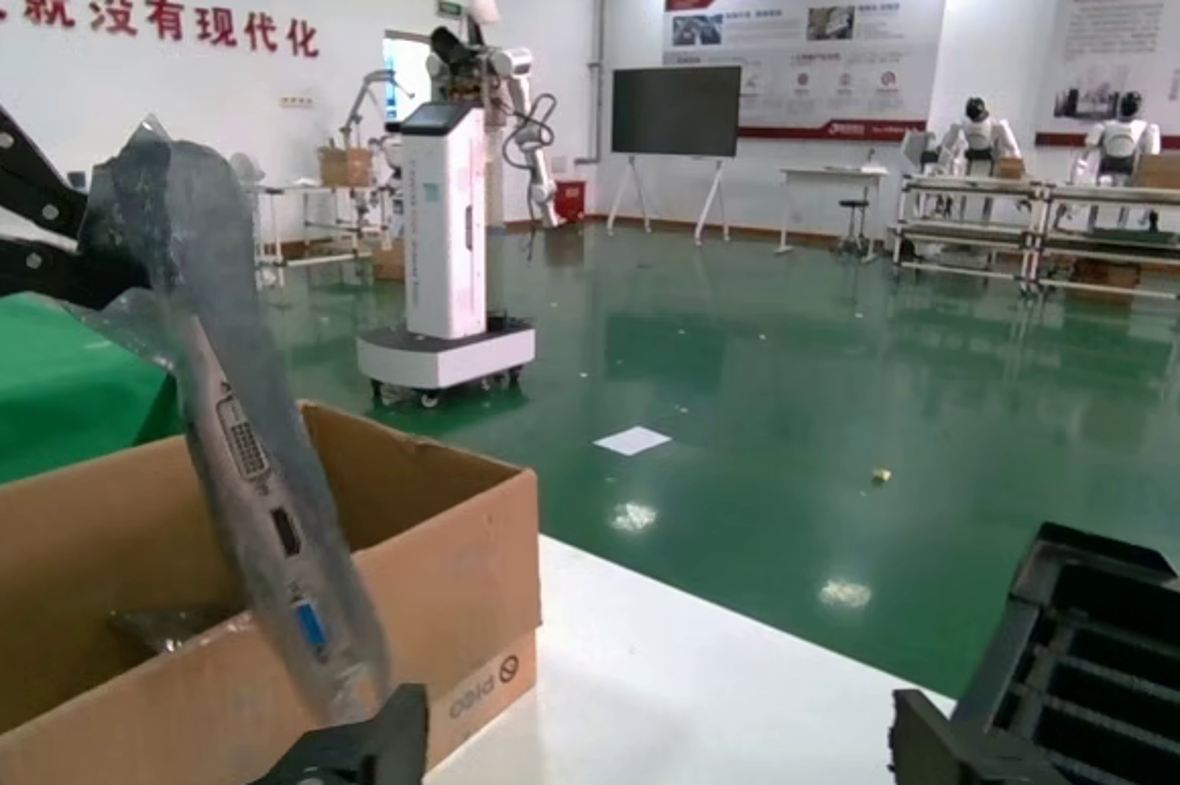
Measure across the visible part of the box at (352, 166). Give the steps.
Real size ≈ 36.2 cm
Edges: (320, 166), (371, 166)
Size in pixels = 371 − 320 = 51 px
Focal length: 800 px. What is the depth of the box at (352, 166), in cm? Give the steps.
Depth = focal length × real size ÷ size in pixels = 800 × 36.2 ÷ 51 = 567.8 cm
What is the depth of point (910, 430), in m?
3.174
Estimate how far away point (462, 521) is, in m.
0.463
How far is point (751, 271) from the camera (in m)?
6.199
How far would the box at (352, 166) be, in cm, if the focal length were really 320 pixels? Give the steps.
Depth = focal length × real size ÷ size in pixels = 320 × 36.2 ÷ 51 = 227.1 cm
